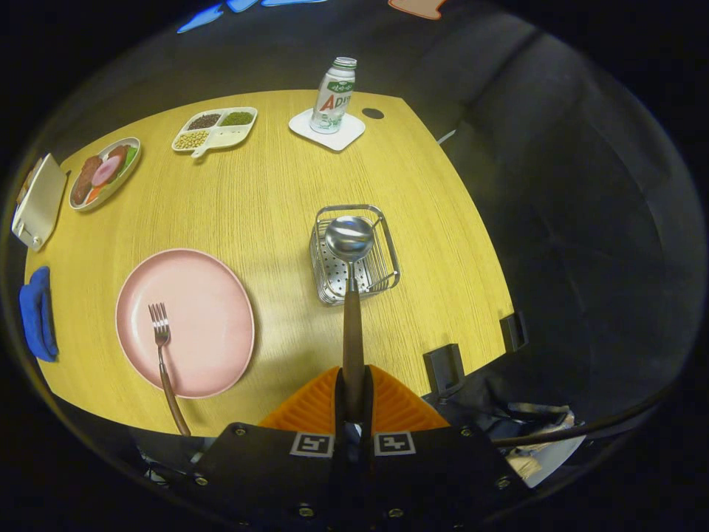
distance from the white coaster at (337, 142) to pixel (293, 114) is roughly 154 mm
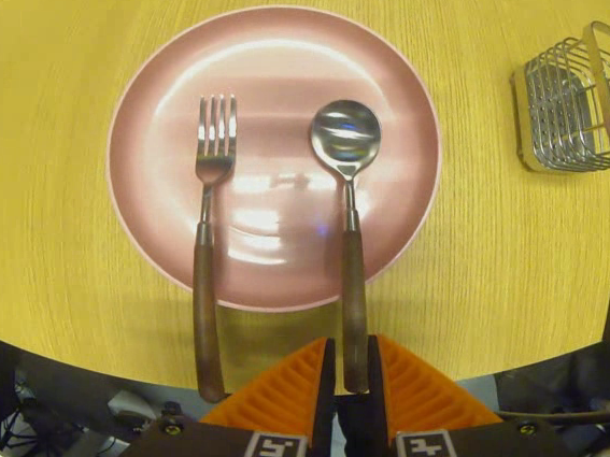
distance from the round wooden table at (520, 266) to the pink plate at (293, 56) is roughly 239 mm
